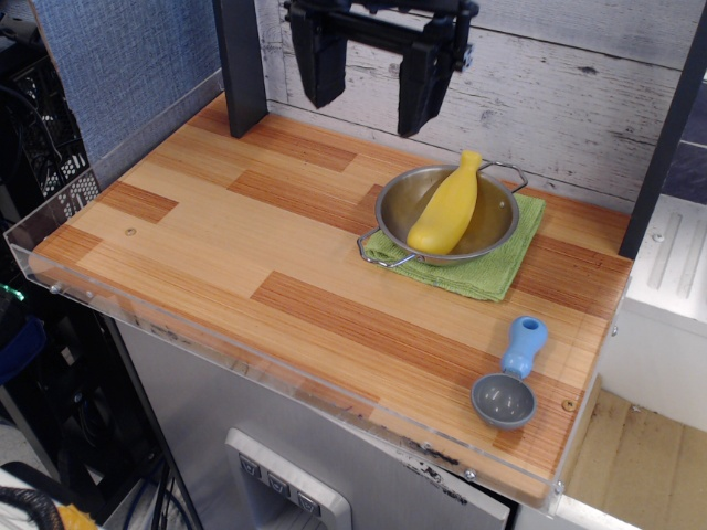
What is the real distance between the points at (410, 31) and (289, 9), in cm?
6.6
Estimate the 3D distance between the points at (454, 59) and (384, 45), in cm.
3.6
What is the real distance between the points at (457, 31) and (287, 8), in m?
0.09
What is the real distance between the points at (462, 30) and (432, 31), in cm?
1.3
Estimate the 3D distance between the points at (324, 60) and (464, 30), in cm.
8.0
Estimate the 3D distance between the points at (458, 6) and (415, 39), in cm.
2.6
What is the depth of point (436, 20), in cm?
30.3
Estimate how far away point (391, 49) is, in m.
0.32
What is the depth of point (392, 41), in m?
0.31
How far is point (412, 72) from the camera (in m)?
0.30
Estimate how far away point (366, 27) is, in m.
0.32
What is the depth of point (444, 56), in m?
0.30
